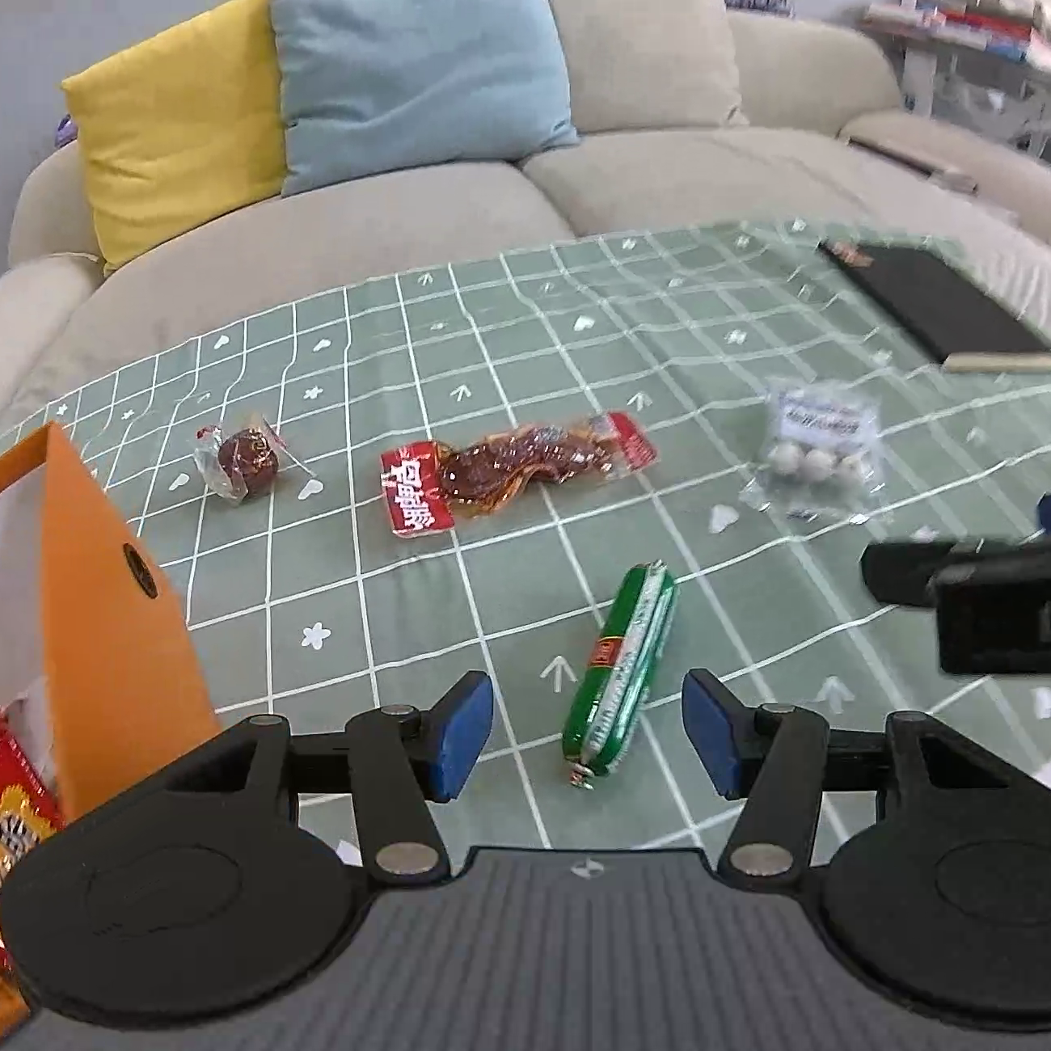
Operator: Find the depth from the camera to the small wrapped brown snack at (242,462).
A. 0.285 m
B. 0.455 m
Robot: A. 0.285 m
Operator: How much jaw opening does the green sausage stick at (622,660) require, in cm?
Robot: 2.3 cm
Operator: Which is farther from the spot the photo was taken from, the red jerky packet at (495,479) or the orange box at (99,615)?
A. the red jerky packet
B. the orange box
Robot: A. the red jerky packet
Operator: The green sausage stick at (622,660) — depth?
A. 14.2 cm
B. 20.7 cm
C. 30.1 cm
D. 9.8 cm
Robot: B. 20.7 cm
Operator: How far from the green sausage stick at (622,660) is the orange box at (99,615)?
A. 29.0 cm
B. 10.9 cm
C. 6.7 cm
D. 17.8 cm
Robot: D. 17.8 cm
